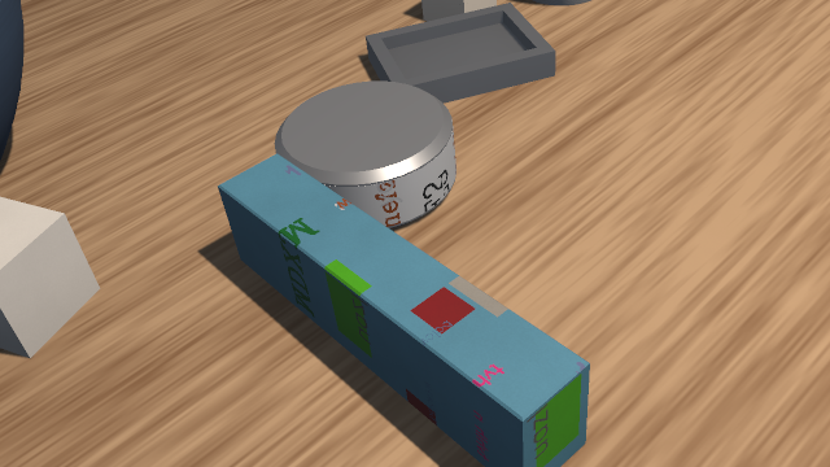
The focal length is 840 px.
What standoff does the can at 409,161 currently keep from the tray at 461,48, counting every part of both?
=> 0.8 in
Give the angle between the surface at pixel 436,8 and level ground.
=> 90°
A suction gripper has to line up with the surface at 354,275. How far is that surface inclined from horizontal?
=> 0°
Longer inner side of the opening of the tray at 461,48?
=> 3.0 in
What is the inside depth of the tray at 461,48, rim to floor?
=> 0.3 in
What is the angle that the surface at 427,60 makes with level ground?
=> 0°
